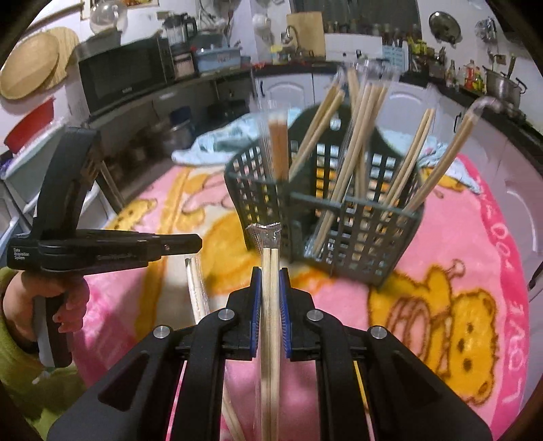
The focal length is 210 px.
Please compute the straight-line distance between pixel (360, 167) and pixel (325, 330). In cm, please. about 14.9 cm
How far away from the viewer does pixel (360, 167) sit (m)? about 0.172 m
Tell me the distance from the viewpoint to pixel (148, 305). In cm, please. about 21.7 cm
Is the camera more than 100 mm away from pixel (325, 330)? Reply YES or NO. NO
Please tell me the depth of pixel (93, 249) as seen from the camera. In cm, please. about 9.0 cm
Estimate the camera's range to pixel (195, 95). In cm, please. about 127.6 cm
